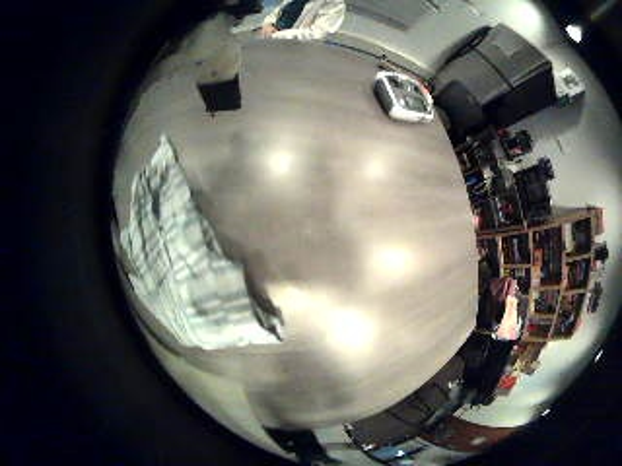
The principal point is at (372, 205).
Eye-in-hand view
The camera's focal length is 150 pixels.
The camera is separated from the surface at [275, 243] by 6.8 in.
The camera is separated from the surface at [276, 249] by 6.7 in.
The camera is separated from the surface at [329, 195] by 8.8 in.
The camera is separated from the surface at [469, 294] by 13.1 in.
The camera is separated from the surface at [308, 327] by 6.2 in.
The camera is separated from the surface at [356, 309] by 7.8 in.
